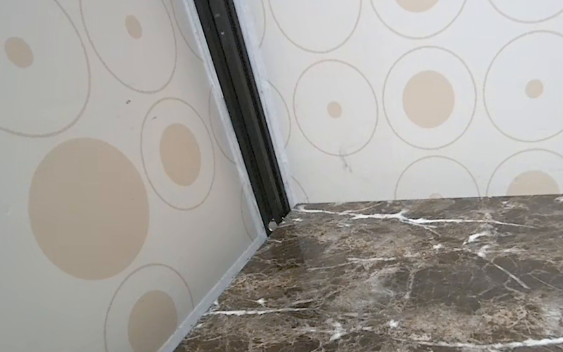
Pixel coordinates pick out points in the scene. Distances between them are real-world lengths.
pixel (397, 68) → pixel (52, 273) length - 36 centimeters
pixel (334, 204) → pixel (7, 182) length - 30 centimeters
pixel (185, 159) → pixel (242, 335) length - 20 centimeters
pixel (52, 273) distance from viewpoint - 36 centimeters
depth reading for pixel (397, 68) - 48 centimeters
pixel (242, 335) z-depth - 35 centimeters
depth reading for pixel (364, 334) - 31 centimeters
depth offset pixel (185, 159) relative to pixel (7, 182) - 15 centimeters
